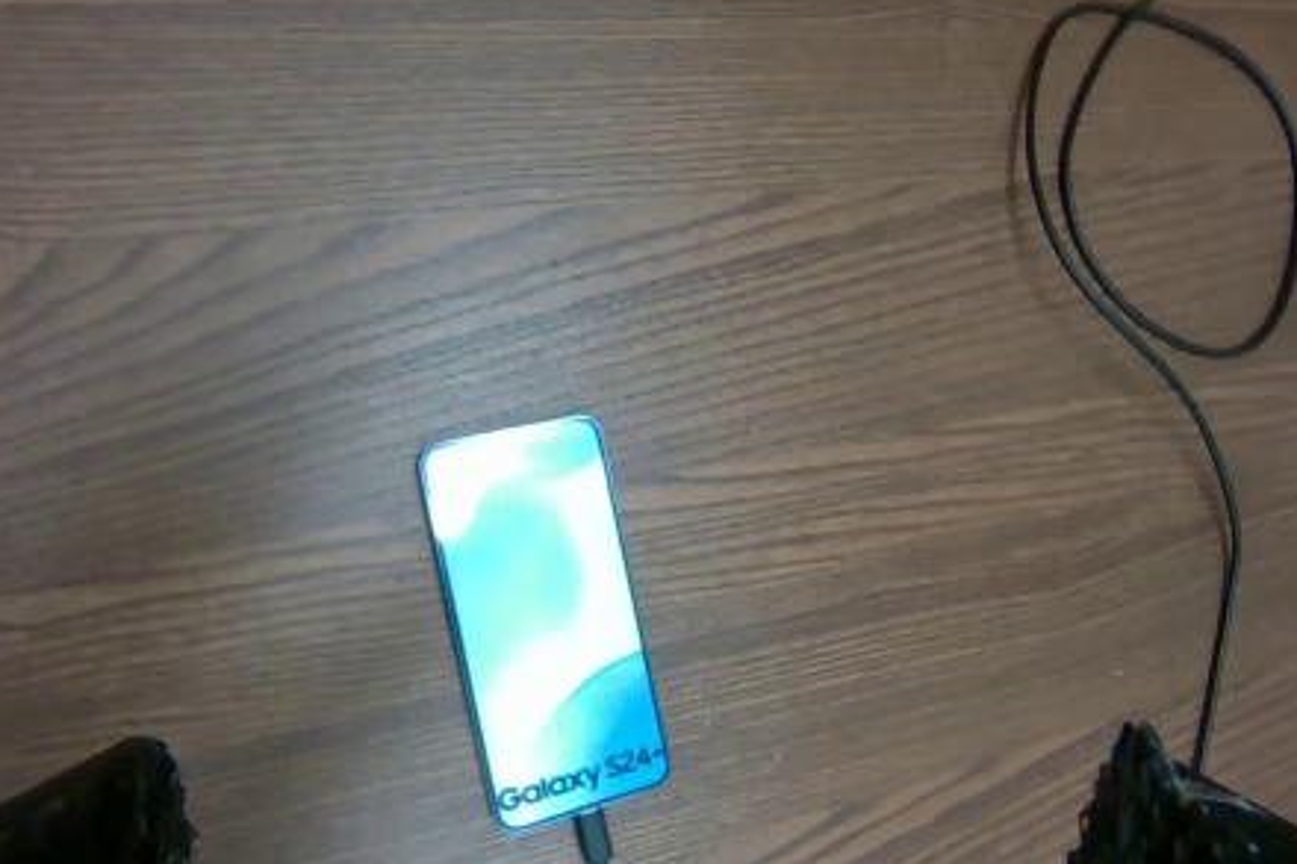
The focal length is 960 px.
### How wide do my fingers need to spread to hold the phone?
about 2.9 inches

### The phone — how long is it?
about 6.2 inches

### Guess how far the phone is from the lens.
about 15.3 inches

